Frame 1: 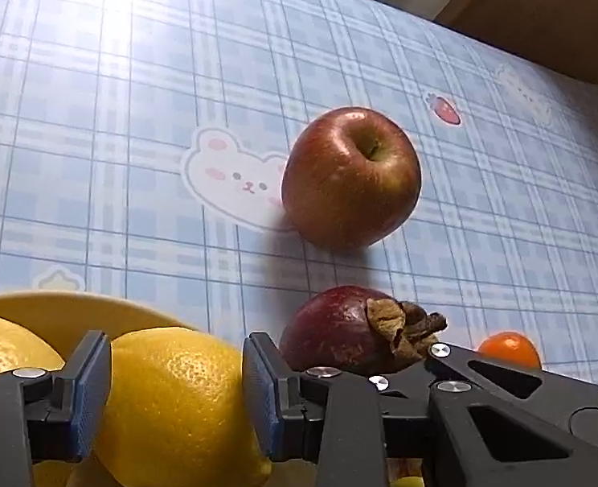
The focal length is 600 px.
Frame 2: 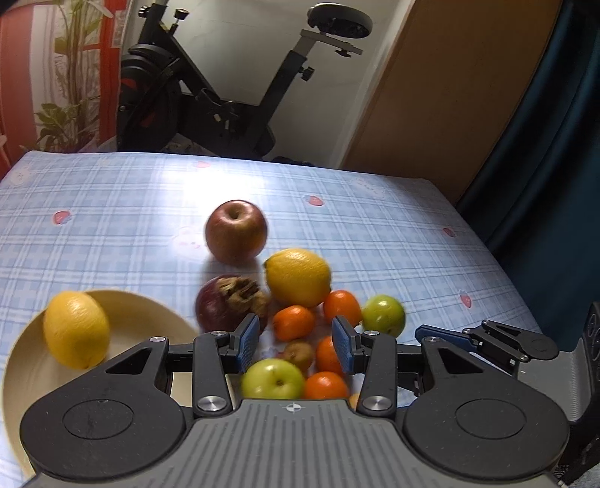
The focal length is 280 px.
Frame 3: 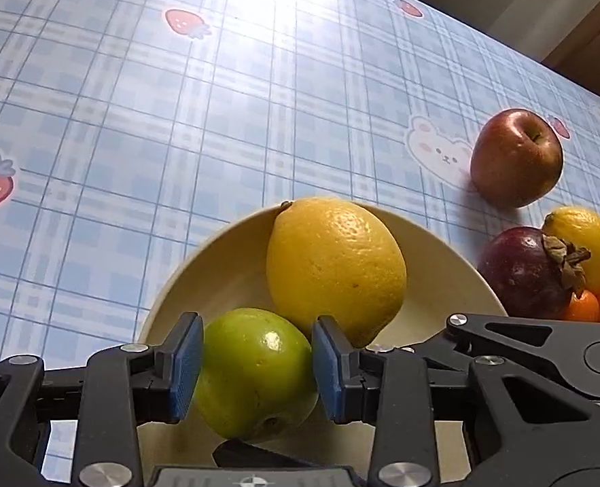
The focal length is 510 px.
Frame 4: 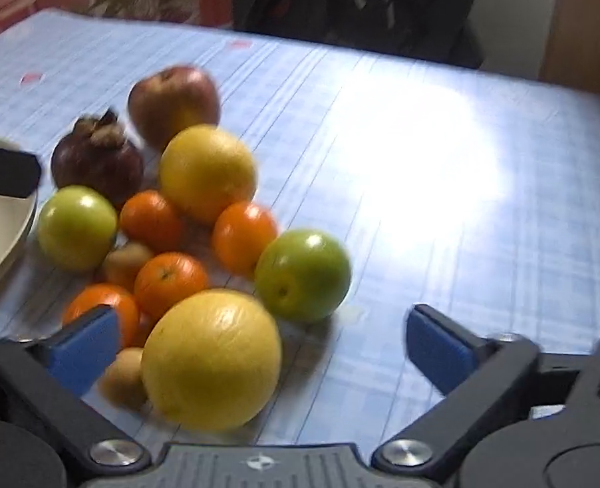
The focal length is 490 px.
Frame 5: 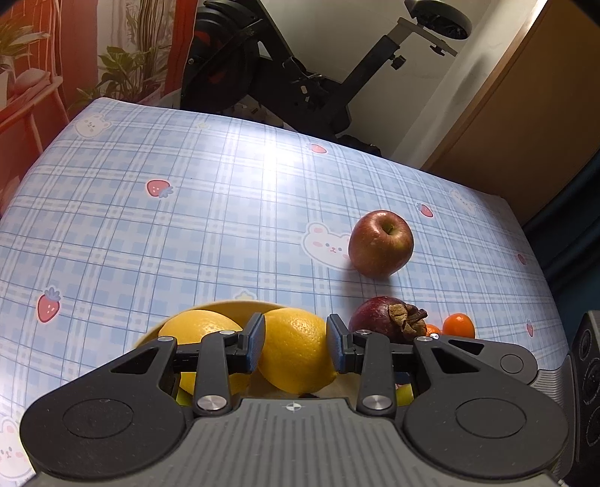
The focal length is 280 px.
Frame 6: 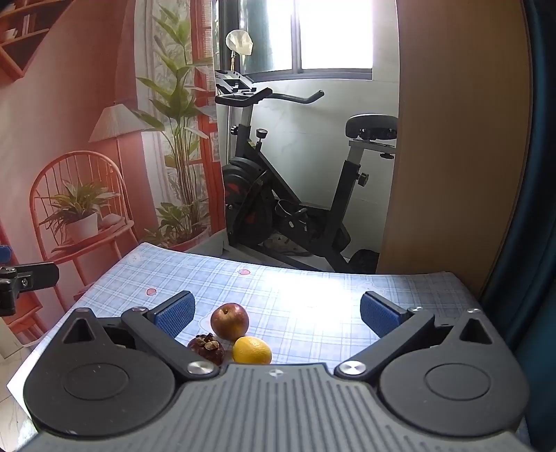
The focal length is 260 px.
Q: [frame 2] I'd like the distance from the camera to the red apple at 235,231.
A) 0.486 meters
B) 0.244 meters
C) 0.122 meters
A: B
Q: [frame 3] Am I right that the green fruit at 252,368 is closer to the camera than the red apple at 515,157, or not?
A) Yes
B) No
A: A
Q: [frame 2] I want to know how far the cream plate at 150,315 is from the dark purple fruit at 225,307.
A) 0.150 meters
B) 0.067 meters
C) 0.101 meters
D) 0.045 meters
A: B
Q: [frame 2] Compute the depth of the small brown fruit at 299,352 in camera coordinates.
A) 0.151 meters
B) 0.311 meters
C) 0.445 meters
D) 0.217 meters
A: D
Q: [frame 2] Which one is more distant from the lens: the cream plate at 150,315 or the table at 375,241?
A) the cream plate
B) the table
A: B
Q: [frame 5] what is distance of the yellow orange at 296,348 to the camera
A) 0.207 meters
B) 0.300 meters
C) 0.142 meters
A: C
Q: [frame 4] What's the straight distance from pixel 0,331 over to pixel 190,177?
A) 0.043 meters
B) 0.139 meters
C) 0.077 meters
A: B
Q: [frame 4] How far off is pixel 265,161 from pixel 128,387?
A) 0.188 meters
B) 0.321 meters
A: A
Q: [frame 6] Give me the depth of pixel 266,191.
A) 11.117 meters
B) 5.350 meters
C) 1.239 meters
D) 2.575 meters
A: C
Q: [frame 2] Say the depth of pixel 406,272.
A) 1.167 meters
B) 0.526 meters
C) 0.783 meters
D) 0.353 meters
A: D
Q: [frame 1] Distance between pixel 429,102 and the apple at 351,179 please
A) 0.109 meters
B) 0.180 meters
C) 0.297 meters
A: B
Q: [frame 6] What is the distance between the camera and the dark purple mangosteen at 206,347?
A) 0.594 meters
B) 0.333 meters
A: B
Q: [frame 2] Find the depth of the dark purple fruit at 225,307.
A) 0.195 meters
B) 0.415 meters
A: A
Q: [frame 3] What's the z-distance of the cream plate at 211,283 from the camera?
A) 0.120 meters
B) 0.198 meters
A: B
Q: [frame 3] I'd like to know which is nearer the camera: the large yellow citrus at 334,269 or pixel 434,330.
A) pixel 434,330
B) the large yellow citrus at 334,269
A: B
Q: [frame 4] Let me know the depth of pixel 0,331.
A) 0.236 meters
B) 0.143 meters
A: A
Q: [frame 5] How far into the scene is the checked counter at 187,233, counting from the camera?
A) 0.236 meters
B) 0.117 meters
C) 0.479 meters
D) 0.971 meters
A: A
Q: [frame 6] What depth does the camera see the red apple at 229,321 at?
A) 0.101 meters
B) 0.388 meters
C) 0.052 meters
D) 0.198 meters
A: B
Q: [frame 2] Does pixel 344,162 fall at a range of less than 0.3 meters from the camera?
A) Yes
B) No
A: B
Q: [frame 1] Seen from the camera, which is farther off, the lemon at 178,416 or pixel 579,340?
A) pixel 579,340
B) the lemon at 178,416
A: A
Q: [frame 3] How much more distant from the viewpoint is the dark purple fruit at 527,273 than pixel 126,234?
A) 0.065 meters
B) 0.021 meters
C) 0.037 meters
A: C
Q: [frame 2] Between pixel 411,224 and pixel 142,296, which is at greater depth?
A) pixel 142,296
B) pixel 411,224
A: B
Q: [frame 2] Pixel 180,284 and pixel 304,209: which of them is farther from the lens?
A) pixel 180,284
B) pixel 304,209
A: B
